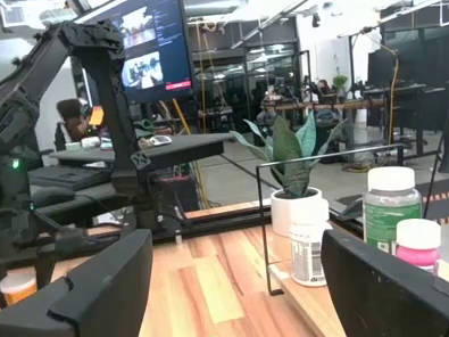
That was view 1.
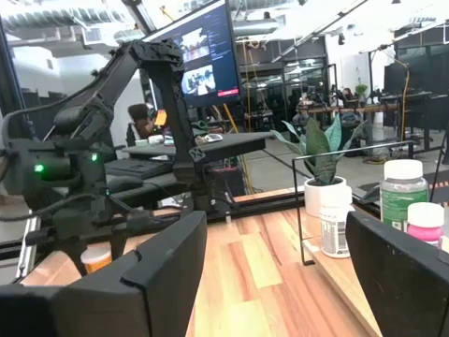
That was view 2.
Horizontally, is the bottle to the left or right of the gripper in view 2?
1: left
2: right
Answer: 2
